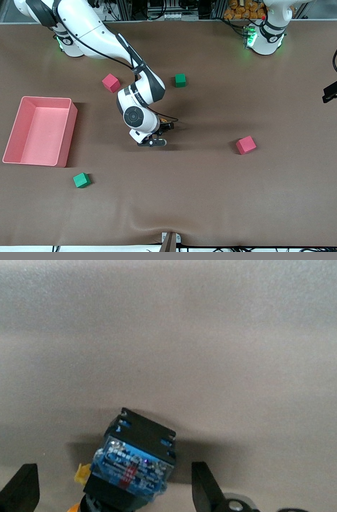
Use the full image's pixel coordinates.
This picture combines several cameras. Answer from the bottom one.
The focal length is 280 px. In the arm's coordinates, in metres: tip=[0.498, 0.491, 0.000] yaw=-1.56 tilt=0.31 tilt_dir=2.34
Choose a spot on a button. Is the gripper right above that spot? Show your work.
Button: pixel (128, 470)
Spot straight below the gripper: (115, 469)
Offset right in the image ≈ 0.015 m
Offset up in the image ≈ 0.023 m
Image right, in the arm's axes = (cos(yaw), sin(yaw)) = (cos(-1.56), sin(-1.56)) = (0.011, -1.000)
Image up, in the arm's axes = (-sin(yaw), cos(yaw)) = (1.000, 0.011)
Move = offset right · image right + offset up · image up = 0.015 · (0.011, -1.000) + 0.023 · (1.000, 0.011) = (0.023, -0.015) m
Goal = tip + move = (0.498, 0.491) + (0.023, -0.015) = (0.521, 0.476) m
Length of the move = √(0.023² + (-0.015)²) = 0.027 m
Lined up (within 0.02 m)? 0.027 ≥ 0.02, so no
